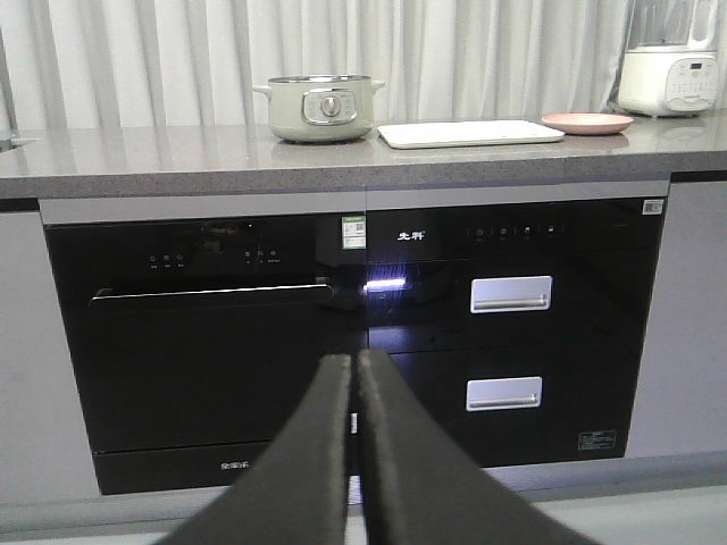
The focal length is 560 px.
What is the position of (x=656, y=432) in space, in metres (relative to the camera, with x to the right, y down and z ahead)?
(0.694, 0.419, 1.295)

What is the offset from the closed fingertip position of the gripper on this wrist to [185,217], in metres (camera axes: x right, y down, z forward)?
(-0.290, -0.084, 0.871)

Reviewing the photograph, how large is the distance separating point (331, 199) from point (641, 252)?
0.634 meters

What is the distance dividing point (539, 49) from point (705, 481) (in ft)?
3.896

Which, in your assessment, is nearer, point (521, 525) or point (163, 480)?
point (521, 525)

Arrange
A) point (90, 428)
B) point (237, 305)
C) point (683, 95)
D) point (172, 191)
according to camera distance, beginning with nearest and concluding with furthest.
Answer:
1. point (172, 191)
2. point (237, 305)
3. point (90, 428)
4. point (683, 95)

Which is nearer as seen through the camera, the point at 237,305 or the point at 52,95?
the point at 237,305

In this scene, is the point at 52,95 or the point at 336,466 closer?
the point at 336,466

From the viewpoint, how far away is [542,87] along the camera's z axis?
5.366 feet

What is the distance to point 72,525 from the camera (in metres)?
1.266

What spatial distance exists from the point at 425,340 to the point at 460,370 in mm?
110

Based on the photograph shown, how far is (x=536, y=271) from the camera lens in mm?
1111

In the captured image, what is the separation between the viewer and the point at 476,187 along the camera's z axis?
1.042 metres

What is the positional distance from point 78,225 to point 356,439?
3.481ft

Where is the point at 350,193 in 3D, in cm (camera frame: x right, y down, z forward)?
(-0.1, -9.9, 101.6)

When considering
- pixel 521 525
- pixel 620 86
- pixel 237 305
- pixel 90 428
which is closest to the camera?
pixel 521 525

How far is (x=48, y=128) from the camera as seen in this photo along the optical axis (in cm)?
156.3

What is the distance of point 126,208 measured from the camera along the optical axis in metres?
0.982

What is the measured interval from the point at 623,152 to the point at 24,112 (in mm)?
1486

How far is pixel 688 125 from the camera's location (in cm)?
137.2

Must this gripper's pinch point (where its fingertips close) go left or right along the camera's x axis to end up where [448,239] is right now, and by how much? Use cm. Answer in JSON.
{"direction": "right", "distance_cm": 18.4}

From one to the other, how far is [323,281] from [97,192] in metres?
0.432

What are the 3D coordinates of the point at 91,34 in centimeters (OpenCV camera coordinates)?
(-69.9, -57.7, 153.1)

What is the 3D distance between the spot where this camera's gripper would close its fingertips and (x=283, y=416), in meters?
1.092

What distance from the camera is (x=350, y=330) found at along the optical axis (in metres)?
1.105

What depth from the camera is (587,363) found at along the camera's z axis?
121.7cm

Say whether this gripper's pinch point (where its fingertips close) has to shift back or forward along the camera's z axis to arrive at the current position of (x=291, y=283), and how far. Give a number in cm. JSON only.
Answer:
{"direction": "forward", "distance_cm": 94.8}
